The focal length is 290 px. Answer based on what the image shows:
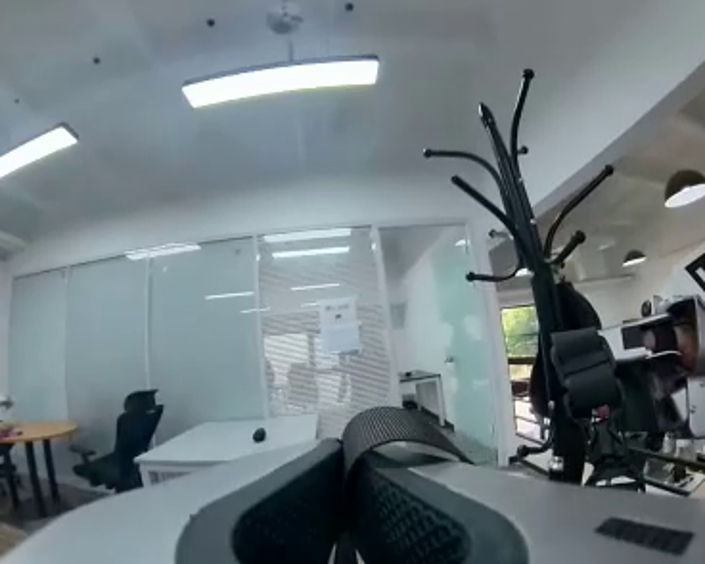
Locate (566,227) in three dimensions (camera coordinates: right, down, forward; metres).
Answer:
(3.725, -0.991, 4.414)

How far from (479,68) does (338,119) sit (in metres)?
1.436

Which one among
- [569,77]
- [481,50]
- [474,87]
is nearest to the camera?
[569,77]

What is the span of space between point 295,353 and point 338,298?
1.998ft

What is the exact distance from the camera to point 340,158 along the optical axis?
9.435ft

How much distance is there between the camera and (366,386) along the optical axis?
2.406 meters

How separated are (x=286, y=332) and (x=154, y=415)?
1309mm

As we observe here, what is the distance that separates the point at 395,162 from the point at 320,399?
96.44 inches

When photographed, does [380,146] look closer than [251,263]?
No

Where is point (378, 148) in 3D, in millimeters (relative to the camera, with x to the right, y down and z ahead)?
(280, -1422, 2947)

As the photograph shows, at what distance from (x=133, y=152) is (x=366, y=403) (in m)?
3.498

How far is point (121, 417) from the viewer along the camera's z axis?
5.253 ft

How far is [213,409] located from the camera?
2220 millimetres

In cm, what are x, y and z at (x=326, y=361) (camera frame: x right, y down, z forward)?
(-22.1, 68.3, 240.7)

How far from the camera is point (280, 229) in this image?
263.6 centimetres

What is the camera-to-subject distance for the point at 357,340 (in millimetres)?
2472

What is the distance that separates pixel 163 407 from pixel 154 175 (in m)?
2.379

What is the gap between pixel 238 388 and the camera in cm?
228.0

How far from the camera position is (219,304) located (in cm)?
242.4

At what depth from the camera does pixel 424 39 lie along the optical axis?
201.6 cm

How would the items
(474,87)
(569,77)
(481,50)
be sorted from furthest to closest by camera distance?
1. (474,87)
2. (481,50)
3. (569,77)

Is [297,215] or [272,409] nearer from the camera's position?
[272,409]
